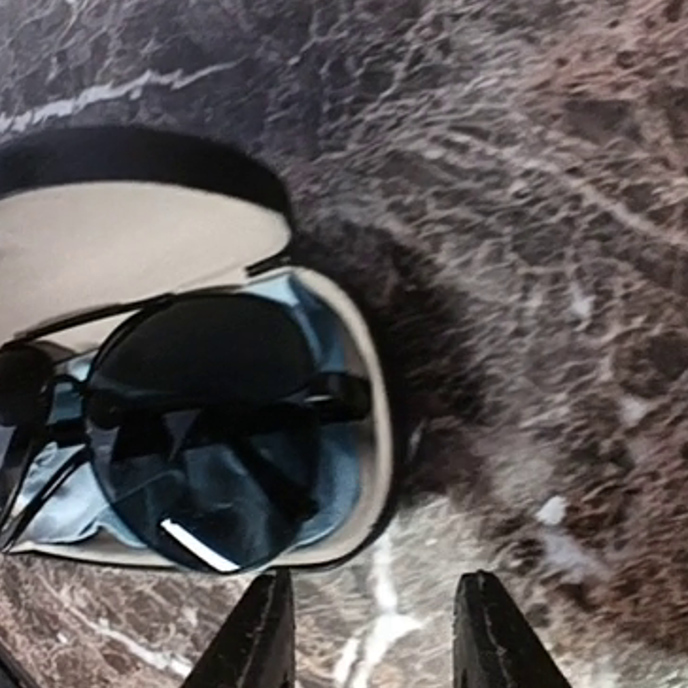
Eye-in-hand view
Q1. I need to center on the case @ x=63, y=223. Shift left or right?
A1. left

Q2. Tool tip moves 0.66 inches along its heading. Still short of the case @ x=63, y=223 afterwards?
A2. yes

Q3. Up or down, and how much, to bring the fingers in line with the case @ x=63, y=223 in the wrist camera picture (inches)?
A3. 2.0 up

